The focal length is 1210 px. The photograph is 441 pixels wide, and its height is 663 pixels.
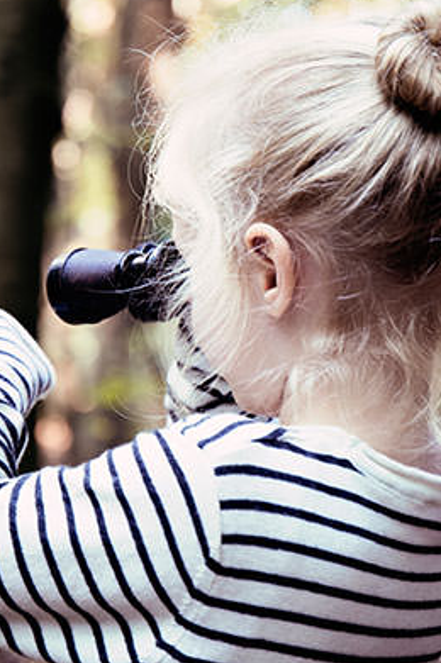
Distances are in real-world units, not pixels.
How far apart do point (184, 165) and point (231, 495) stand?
397 mm

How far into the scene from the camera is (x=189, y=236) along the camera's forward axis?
1.38 meters

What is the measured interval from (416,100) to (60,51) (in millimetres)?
2889

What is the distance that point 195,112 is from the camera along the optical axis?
138 centimetres

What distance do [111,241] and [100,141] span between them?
1.95 metres

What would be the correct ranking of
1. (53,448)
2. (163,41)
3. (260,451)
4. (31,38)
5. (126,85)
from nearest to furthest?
1. (260,451)
2. (163,41)
3. (31,38)
4. (126,85)
5. (53,448)

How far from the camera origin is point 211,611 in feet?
4.00

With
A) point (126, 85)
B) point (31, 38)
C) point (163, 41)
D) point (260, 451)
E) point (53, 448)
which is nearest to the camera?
point (260, 451)

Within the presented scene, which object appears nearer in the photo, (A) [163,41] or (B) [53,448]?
(A) [163,41]

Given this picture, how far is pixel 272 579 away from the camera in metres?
1.22

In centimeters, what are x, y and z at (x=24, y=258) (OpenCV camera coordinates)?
(-65, -24, 401)

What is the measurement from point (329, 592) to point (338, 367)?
23 centimetres

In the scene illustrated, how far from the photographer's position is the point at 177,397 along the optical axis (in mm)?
1481

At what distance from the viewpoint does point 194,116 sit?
1.38 metres

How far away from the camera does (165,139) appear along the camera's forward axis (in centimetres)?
146

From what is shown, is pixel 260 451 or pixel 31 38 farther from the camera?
pixel 31 38

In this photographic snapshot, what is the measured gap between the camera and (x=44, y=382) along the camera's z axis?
1503mm

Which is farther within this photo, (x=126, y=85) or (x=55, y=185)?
(x=126, y=85)

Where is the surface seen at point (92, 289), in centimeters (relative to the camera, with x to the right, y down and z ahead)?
(-16, -5, 151)

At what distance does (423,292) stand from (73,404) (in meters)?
11.2

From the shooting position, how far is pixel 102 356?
35.3ft

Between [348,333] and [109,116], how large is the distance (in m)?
9.06

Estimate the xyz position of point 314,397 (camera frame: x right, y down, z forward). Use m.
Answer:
(0.10, 0.07, 1.30)
